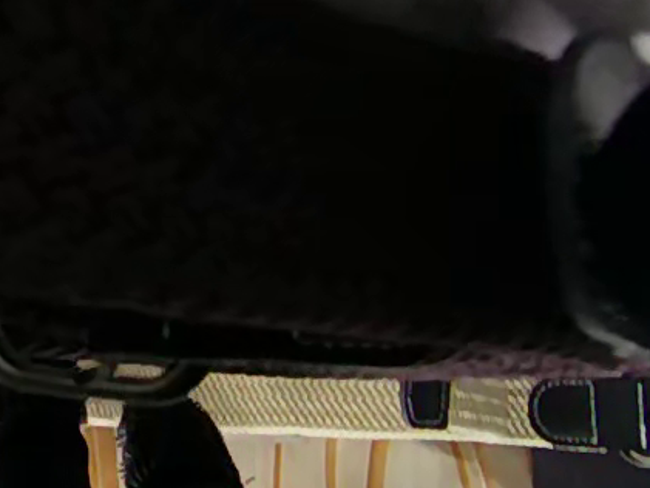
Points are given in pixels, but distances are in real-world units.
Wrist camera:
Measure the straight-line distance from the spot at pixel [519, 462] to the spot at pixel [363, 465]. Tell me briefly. Just about 0.195 m.
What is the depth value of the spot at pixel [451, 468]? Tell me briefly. Somewhere near 0.842 m.
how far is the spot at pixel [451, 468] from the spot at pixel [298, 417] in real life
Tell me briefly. 0.415 m or so.
